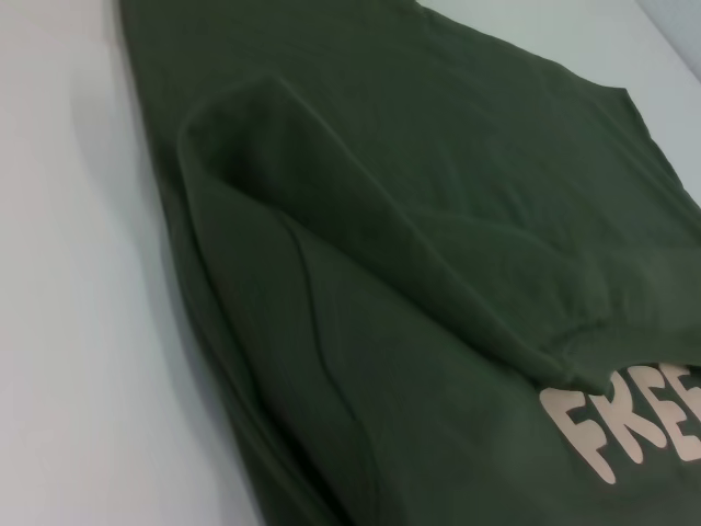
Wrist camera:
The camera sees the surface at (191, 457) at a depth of 191 mm.
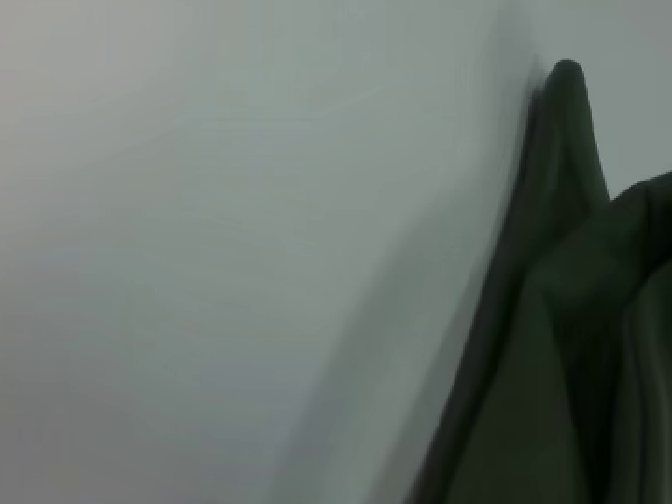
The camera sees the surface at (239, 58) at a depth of 193 mm.
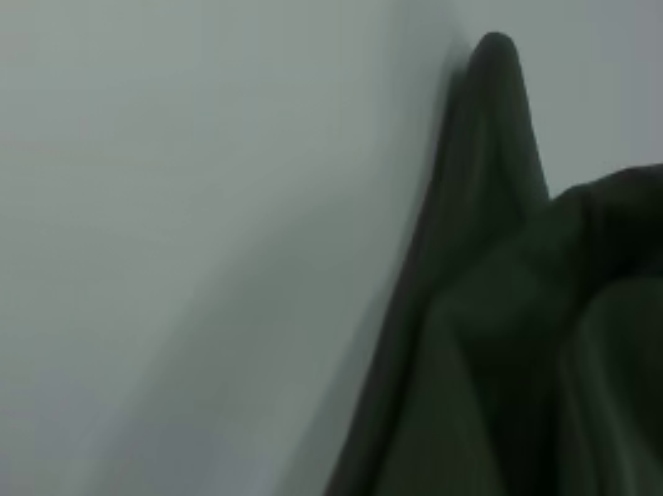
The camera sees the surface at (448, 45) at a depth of 323 mm.
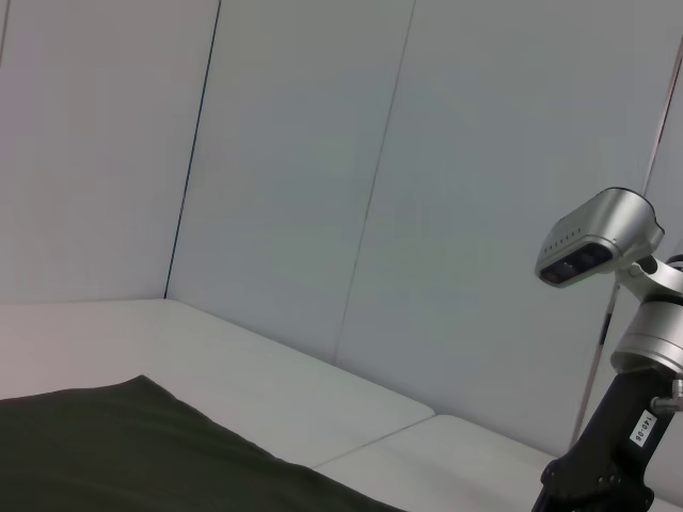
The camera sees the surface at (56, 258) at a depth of 1004 mm.
